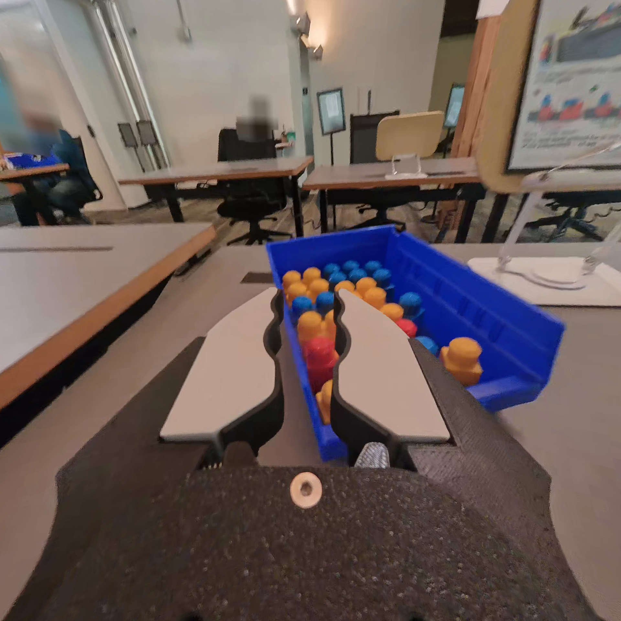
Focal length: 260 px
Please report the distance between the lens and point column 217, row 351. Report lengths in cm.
8.6
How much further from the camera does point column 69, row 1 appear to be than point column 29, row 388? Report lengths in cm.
301.6
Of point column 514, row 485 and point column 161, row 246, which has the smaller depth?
point column 514, row 485
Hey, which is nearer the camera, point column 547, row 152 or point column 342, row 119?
point column 547, row 152
